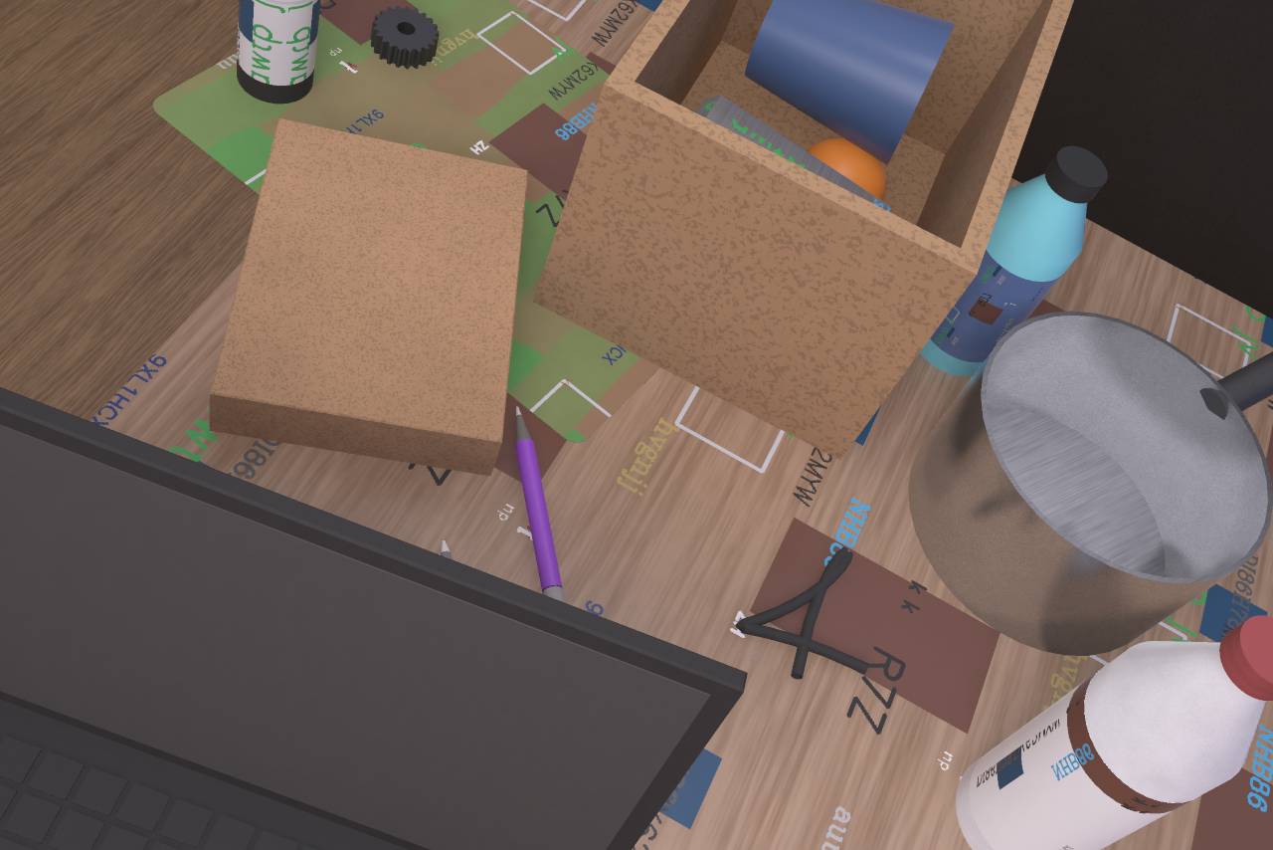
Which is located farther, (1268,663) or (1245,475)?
(1245,475)

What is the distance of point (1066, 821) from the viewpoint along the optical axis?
1.983 ft

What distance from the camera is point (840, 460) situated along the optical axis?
2.554 ft

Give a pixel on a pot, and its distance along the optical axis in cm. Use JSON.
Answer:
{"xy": [1099, 475], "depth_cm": 82.0}

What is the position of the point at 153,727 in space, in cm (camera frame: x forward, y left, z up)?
(55.7, 19.9, -12.5)

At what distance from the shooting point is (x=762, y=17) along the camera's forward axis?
926 mm

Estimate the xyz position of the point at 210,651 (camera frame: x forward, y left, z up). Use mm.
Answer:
(504, 159, -85)

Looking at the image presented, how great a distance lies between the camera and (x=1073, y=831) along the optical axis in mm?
607

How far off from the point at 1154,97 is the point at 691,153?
0.68 meters

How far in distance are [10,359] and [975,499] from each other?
140.6cm

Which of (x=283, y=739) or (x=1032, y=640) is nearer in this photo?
(x=283, y=739)

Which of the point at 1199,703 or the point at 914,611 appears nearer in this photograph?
the point at 1199,703

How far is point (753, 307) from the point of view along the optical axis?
0.71 metres

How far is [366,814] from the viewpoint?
56.8 cm

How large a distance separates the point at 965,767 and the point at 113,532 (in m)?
0.44

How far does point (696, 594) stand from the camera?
0.70 meters

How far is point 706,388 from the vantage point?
0.78 metres

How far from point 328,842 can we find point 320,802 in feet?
0.06
